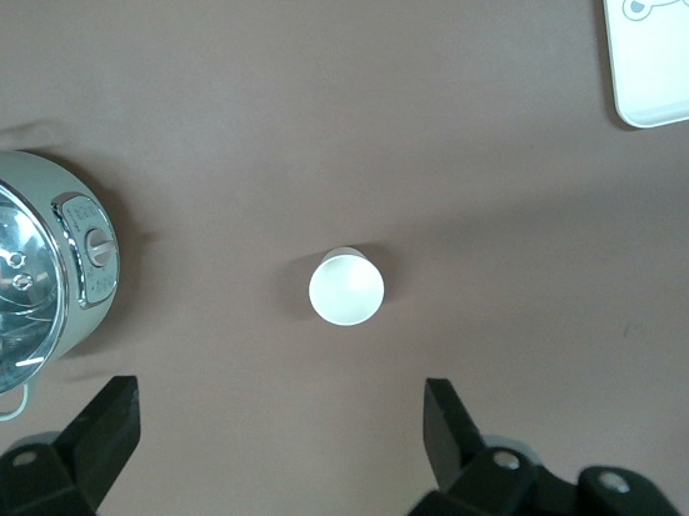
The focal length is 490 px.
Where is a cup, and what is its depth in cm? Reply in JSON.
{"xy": [348, 287], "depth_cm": 50.3}
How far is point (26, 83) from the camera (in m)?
0.560
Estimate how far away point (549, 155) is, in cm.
55.4
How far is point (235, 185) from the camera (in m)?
0.573
